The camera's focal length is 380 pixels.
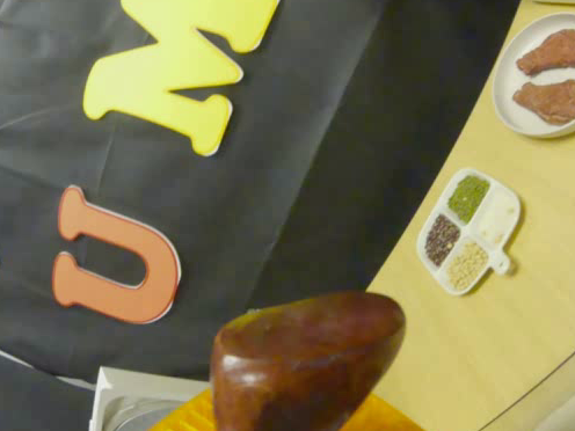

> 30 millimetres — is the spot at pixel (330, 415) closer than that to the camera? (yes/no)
No.
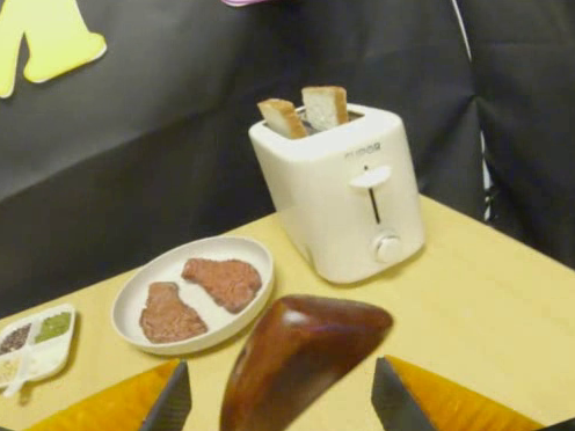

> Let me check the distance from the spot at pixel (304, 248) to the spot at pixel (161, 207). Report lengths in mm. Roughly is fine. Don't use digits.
Three hundred twenty-seven millimetres.
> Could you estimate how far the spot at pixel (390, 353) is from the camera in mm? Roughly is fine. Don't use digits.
Two hundred seventy-five millimetres.
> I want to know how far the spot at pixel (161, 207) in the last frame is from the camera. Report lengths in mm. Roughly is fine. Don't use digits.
Six hundred twenty-two millimetres.
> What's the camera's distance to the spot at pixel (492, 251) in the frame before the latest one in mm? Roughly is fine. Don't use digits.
Four hundred six millimetres.
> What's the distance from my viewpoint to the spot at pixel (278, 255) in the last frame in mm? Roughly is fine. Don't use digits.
Four hundred sixty millimetres.
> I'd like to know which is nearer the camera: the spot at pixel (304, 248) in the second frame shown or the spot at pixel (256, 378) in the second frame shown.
The spot at pixel (256, 378) in the second frame shown.
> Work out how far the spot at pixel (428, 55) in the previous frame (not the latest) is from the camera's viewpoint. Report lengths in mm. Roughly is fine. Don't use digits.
Five hundred seventy-six millimetres.
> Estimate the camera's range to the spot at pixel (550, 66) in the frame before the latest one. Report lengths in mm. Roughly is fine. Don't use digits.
Three hundred sixty-five millimetres.
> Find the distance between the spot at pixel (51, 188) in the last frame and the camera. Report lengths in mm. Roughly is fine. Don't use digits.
Five hundred thirty-nine millimetres.
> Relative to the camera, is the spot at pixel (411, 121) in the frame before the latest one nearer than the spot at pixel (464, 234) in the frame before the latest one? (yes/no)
No.
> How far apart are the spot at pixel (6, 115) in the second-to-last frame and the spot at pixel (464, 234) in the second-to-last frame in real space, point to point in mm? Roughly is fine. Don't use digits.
Eight hundred sixty millimetres.
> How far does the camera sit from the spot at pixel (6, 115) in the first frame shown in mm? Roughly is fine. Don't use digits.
Five hundred seventy-seven millimetres.
